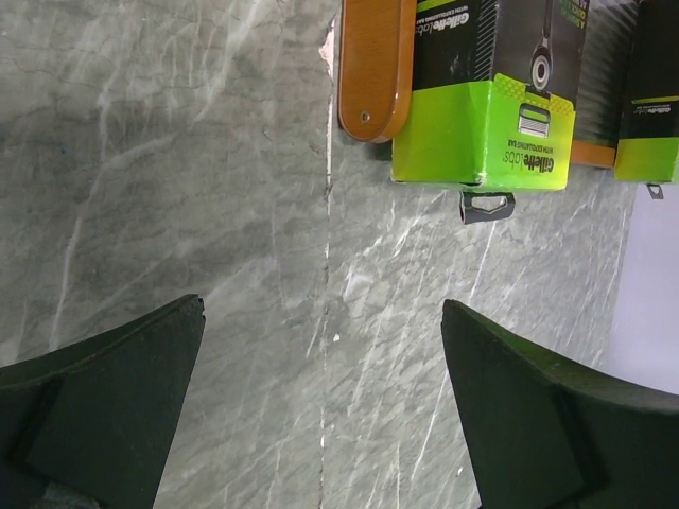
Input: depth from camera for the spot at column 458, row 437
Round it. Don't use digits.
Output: thirty-eight centimetres
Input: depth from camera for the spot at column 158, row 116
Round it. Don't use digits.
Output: sixteen centimetres
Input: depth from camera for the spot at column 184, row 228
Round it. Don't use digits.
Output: eighteen centimetres
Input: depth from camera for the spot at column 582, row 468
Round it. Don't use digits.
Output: six centimetres
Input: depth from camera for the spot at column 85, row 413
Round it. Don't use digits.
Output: eight centimetres
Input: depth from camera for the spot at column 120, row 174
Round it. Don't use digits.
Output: sixteen centimetres
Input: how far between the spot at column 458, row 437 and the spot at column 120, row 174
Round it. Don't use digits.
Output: thirty-six centimetres
